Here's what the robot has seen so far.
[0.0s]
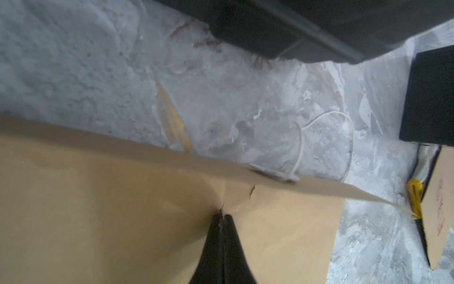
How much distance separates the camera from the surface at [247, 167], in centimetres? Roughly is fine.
10 cm.
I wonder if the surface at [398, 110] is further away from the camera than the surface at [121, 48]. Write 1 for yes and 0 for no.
1
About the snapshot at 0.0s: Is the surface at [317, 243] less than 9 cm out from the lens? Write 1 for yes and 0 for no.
0
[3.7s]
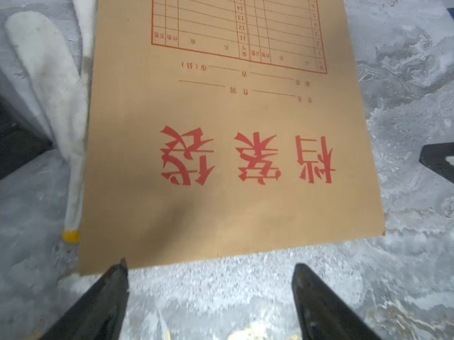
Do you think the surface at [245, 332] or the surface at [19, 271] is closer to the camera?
The surface at [19, 271].
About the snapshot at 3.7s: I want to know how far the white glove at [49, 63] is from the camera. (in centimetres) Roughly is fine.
14 cm.
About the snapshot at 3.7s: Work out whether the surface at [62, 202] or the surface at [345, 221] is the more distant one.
The surface at [345, 221].
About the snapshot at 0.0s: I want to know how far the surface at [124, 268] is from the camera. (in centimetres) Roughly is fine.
8 cm.
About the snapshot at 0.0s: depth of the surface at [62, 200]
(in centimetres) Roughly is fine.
6 cm.
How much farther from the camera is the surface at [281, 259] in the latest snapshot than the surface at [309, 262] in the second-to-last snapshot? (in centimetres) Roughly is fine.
5 cm.
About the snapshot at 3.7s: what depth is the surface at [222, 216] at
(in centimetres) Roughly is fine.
16 cm.
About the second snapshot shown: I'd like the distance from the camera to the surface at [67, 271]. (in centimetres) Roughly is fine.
13 cm.
